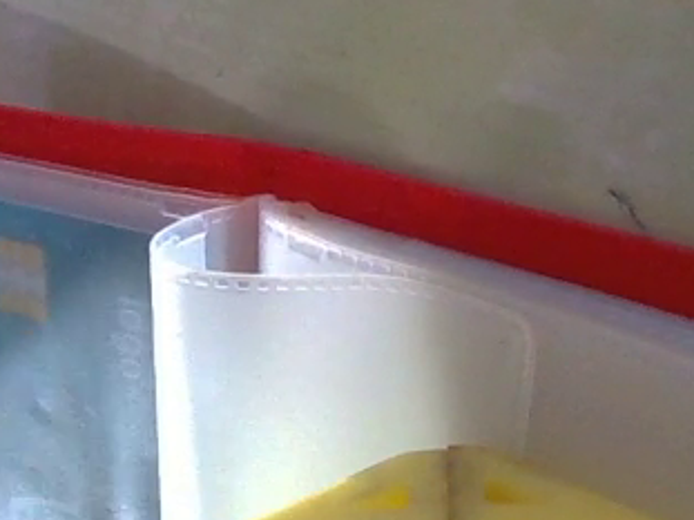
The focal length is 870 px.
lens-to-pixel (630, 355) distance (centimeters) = 8.1
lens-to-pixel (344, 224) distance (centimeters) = 10.0
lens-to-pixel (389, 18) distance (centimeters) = 9.4
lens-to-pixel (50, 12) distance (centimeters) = 12.6
